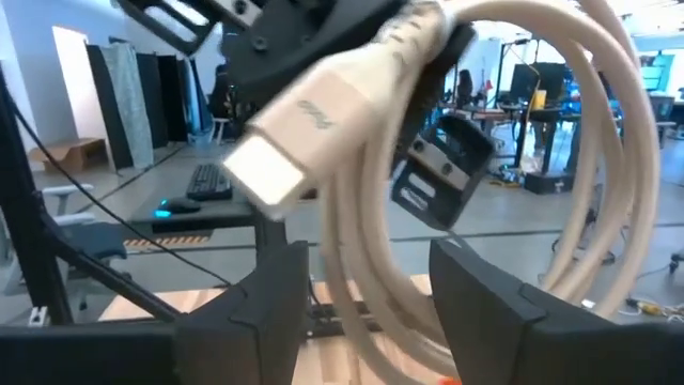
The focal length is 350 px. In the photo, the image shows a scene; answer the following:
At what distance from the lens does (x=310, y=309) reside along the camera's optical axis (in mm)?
682

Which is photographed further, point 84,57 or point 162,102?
point 162,102

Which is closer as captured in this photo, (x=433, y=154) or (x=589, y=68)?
(x=589, y=68)

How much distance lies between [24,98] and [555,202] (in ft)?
21.170

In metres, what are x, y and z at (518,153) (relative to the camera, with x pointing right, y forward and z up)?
(2.301, 4.418, 0.529)

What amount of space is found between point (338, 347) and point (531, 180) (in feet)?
13.784

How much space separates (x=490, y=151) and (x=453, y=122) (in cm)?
2.5

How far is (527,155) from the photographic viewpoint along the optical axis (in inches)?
175.29

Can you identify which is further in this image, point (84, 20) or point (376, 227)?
point (84, 20)

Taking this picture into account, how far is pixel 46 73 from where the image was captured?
4.434 metres

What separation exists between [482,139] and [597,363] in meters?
0.157

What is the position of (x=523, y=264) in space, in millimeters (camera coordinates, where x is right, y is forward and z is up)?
(1375, 2576, -522)

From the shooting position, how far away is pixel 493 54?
4.659 metres

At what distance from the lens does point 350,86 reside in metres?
0.082

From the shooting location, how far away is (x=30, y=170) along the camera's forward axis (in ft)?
1.638

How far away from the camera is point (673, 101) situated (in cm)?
415.9

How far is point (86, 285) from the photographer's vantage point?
1.792 m
